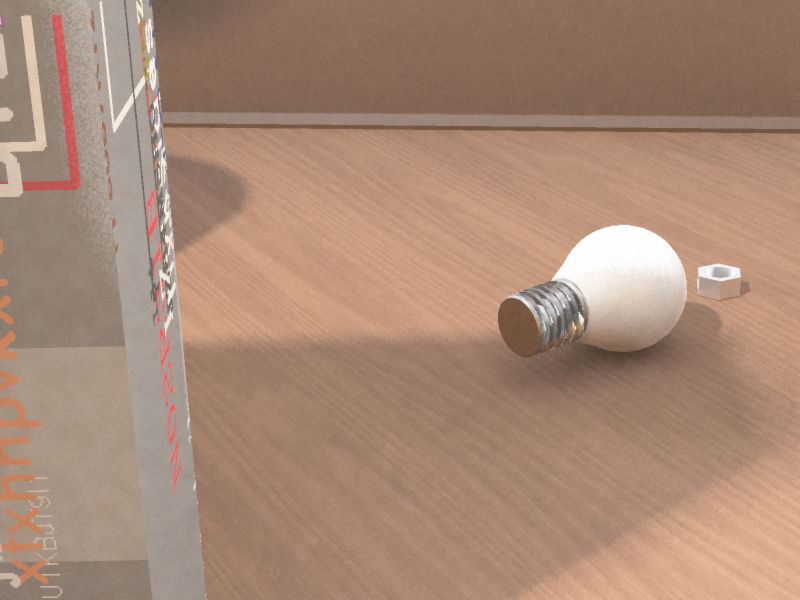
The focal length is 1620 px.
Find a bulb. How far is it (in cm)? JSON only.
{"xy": [601, 296], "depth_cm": 33.9}
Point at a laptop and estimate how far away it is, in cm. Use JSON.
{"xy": [481, 65], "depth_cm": 48.9}
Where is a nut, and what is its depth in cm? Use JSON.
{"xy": [719, 282], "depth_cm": 37.9}
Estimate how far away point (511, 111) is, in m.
0.51
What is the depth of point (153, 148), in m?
0.22
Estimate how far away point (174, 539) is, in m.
0.23
